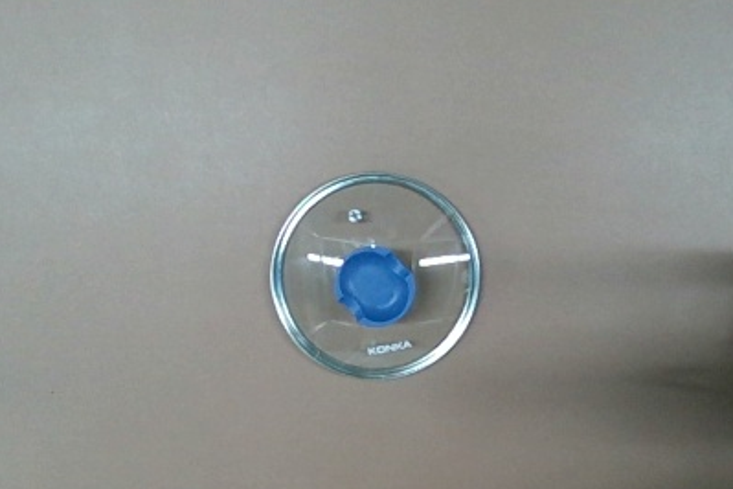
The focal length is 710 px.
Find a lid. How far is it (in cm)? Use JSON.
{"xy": [375, 276], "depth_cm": 53.7}
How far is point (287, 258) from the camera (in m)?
0.594
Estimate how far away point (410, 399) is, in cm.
61.9
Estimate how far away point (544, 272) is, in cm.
59.7
